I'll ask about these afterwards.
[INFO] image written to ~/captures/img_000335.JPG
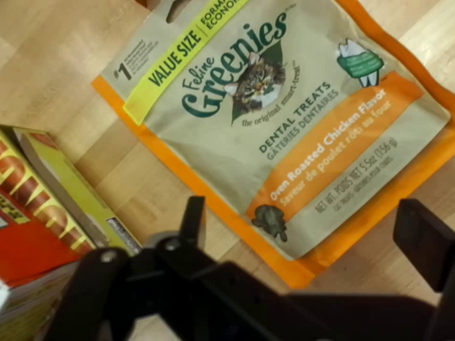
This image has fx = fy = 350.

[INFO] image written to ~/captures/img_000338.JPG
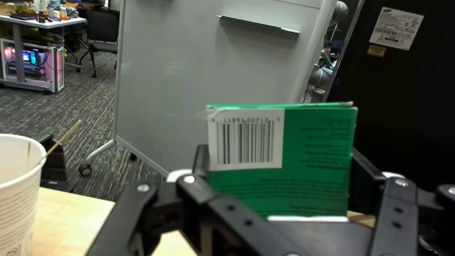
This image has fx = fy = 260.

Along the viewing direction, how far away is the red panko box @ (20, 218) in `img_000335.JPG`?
Approximately 21.5cm.
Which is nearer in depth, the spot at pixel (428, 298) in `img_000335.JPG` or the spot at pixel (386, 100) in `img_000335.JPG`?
The spot at pixel (386, 100) in `img_000335.JPG`.
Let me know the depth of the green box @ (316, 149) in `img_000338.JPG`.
Approximately 14.9cm.
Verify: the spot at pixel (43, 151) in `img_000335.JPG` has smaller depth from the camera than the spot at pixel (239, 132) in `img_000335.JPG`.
No.
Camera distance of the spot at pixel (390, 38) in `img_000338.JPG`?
Approximately 58.0cm.
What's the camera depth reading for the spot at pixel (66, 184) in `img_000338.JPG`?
Approximately 173.9cm.
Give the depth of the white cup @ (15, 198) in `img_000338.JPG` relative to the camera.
Approximately 21.8cm.
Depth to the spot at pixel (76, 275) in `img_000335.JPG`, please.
Approximately 9.8cm.
